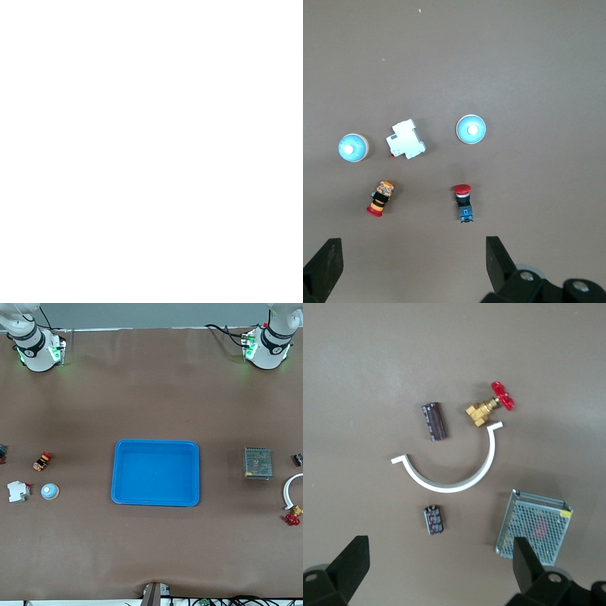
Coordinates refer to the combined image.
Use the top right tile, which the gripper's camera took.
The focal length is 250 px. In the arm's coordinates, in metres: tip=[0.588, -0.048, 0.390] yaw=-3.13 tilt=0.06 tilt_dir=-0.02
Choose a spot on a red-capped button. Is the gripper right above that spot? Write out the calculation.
Red-capped button: pixel (463, 202)
Spot straight below the gripper: (434, 159)
Error right in the image ≈ 0.063 m
Error up in the image ≈ -0.091 m
Image right, in the arm's axes = (cos(yaw), sin(yaw)) = (cos(-3.13), sin(-3.13)) = (-1.000, -0.012)
Image up, in the arm's axes = (-sin(yaw), cos(yaw)) = (0.012, -1.000)
Move = error right × image right + error up × image up = 0.063 × (-1.000, -0.012) + (-0.091) × (0.012, -1.000) = (-0.064, 0.090) m
Target = tip + move = (0.588, -0.048) + (-0.064, 0.090) = (0.524, 0.042) m
Length of the move = √((-0.064)² + 0.090²) = 0.110 m
Lined up (within 0.02 m)? 0.110 ≥ 0.02, so no
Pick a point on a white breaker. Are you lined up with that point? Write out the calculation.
White breaker: pixel (406, 139)
Spot straight below the gripper: (434, 159)
Error right in the image ≈ -0.057 m
Error up in the image ≈ 0.047 m
Image right, in the arm's axes = (cos(yaw), sin(yaw)) = (cos(-3.13), sin(-3.13)) = (-1.000, -0.012)
Image up, in the arm's axes = (-sin(yaw), cos(yaw)) = (0.012, -1.000)
Move = error right × image right + error up × image up = -0.057 × (-1.000, -0.012) + 0.047 × (0.012, -1.000) = (0.058, -0.046) m
Target = tip + move = (0.588, -0.048) + (0.058, -0.046) = (0.646, -0.094) m
Length of the move = √(0.058² + (-0.046)²) = 0.074 m
Lined up (within 0.02 m)? 0.074 ≥ 0.02, so no
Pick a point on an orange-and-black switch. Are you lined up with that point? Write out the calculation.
Orange-and-black switch: pixel (380, 198)
Spot straight below the gripper: (434, 159)
Error right in the image ≈ -0.120 m
Error up in the image ≈ -0.083 m
Image right, in the arm's axes = (cos(yaw), sin(yaw)) = (cos(-3.13), sin(-3.13)) = (-1.000, -0.012)
Image up, in the arm's axes = (-sin(yaw), cos(yaw)) = (0.012, -1.000)
Move = error right × image right + error up × image up = -0.120 × (-1.000, -0.012) + (-0.083) × (0.012, -1.000) = (0.119, 0.084) m
Target = tip + move = (0.588, -0.048) + (0.119, 0.084) = (0.707, 0.036) m
Length of the move = √(0.119² + 0.084²) = 0.146 m
Lined up (within 0.02 m)? 0.146 ≥ 0.02, so no
